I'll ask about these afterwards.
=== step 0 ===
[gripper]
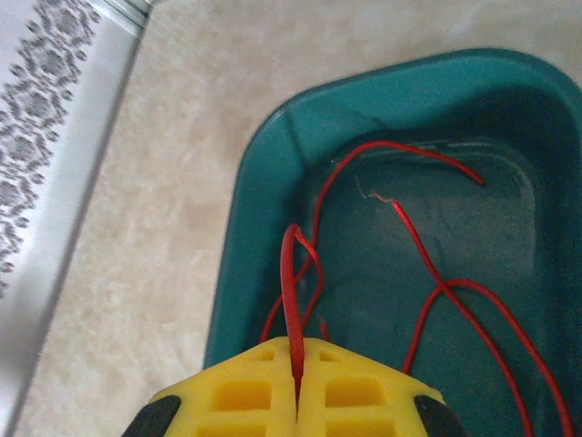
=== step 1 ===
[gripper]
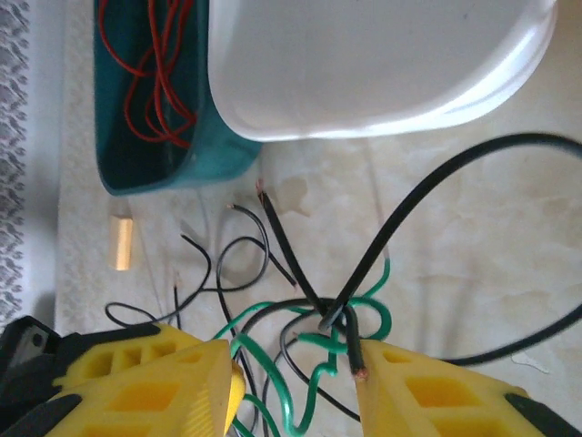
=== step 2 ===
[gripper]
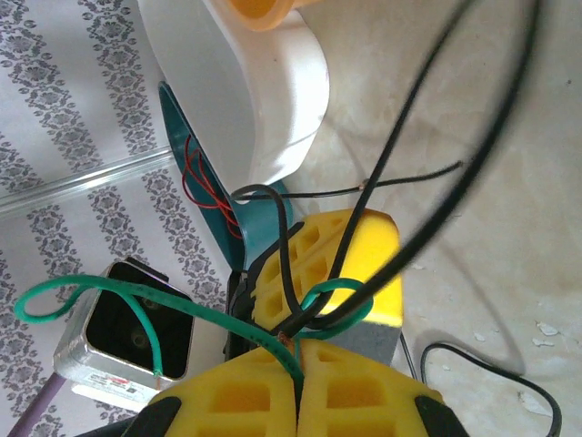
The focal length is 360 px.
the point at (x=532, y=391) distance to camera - 19.3 cm
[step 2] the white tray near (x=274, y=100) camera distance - 21.1 cm
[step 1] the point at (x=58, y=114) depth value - 64.0 cm
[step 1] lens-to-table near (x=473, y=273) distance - 17.0 cm
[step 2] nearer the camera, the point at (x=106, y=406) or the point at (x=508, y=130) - the point at (x=508, y=130)
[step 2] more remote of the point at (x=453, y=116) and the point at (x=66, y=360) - the point at (x=453, y=116)
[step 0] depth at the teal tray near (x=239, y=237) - 20.4 cm
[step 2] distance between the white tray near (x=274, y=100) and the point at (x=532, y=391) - 21.8 cm
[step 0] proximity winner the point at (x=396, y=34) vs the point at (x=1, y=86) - the point at (x=396, y=34)
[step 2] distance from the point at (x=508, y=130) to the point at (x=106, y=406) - 86.5 cm
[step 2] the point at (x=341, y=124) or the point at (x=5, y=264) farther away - the point at (x=5, y=264)
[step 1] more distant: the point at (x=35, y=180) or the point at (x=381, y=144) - the point at (x=35, y=180)
